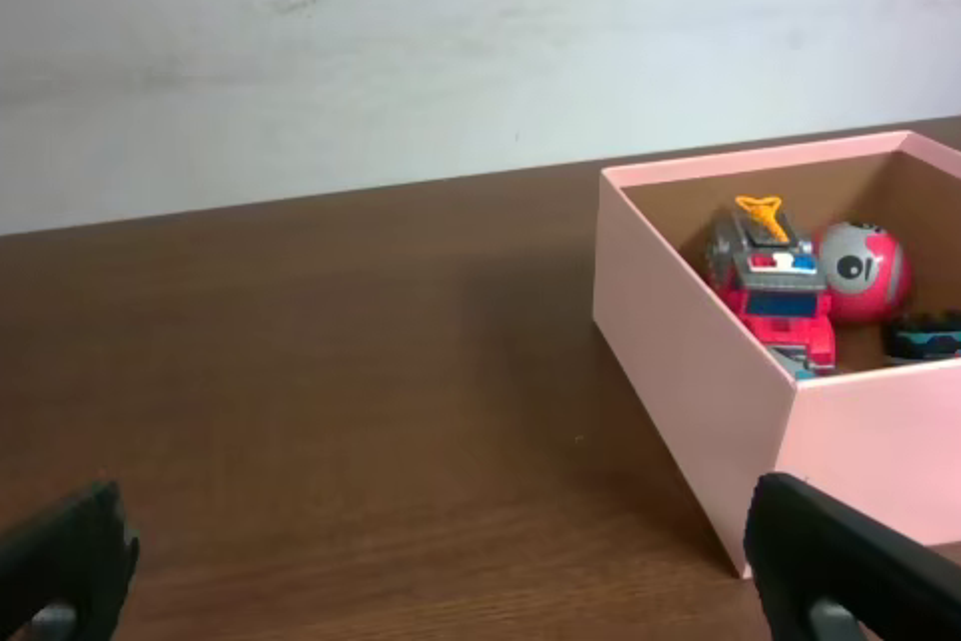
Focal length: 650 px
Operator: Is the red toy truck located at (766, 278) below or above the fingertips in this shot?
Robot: above
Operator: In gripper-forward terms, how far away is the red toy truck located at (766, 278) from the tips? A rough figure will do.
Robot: around 8 inches
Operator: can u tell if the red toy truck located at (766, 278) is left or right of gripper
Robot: right
